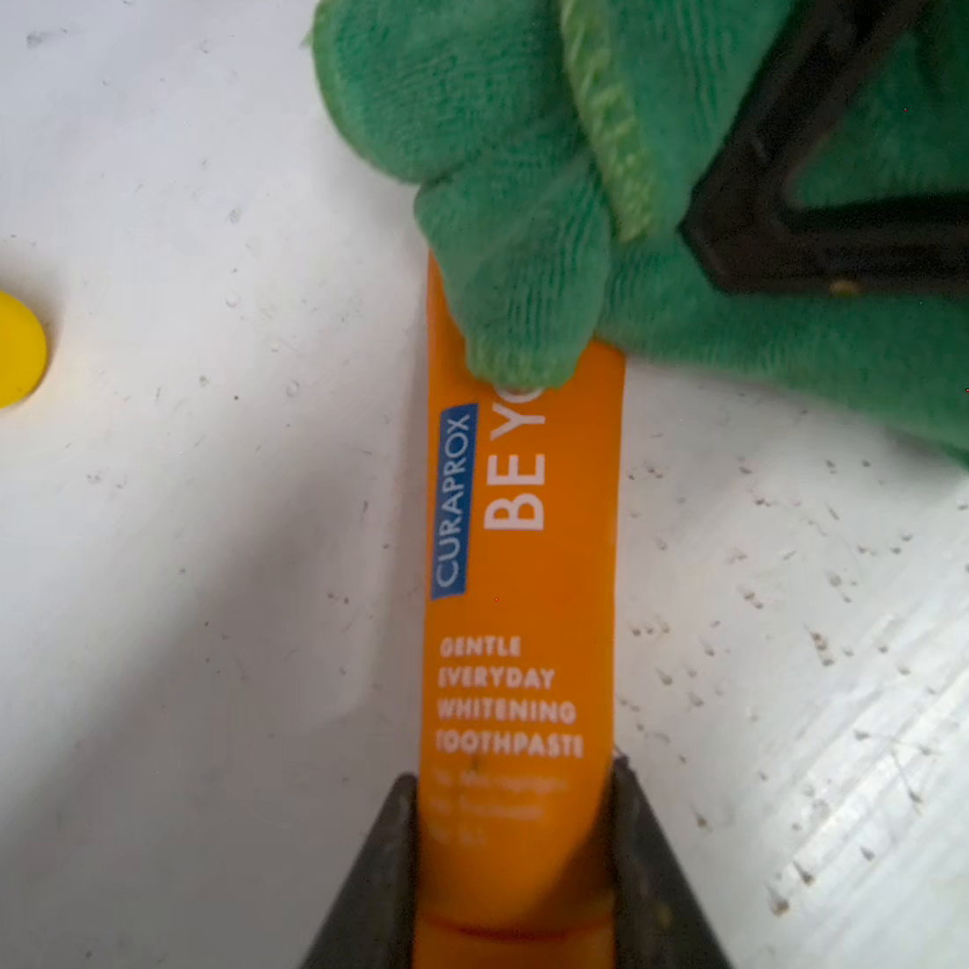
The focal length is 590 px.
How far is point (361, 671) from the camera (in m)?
0.123
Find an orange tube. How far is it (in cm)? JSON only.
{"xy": [520, 566], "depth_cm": 9.0}
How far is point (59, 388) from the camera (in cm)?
15.1
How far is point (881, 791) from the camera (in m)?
0.099
